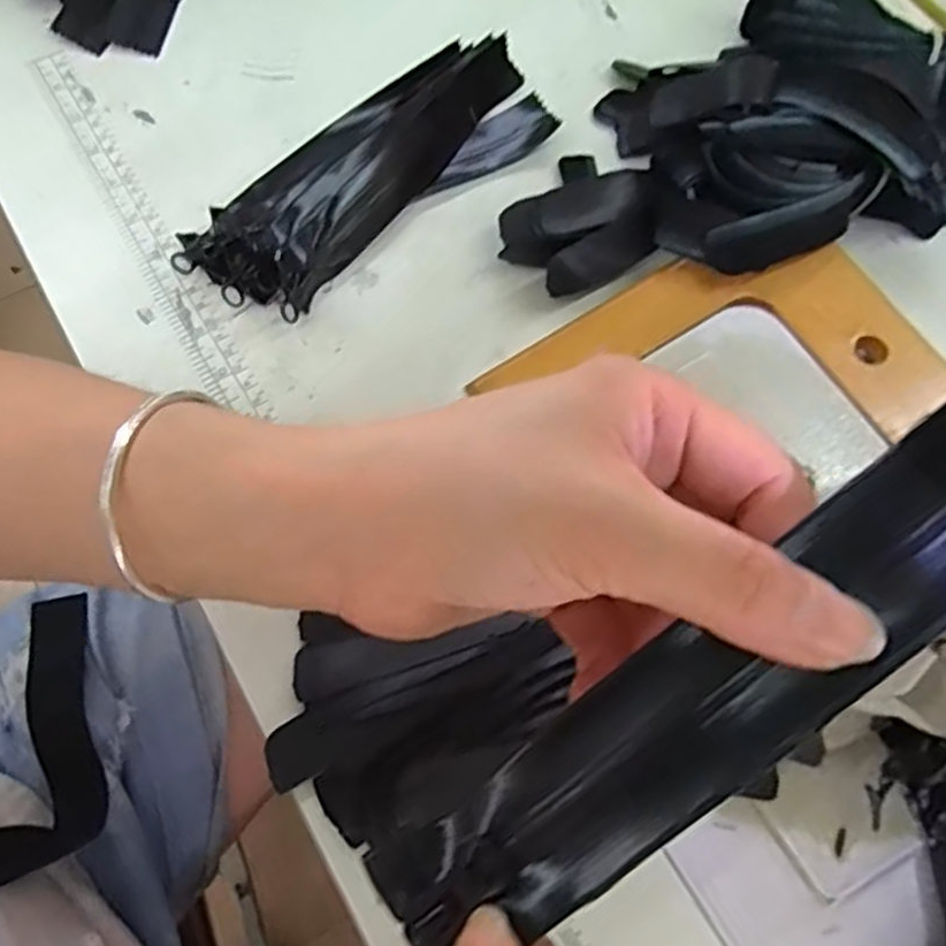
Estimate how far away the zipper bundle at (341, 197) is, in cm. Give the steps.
Edge pixels: (179, 271), (505, 35)
Real size ~ 20.9 cm
Apparent size = sqrt((505 - 179)**2 + (271 - 35)**2) = 402 px
Focal length ~ 790 px
Distance = focal length * real size / apparent size = 790 * 20.9 / 402 = 41.1 cm
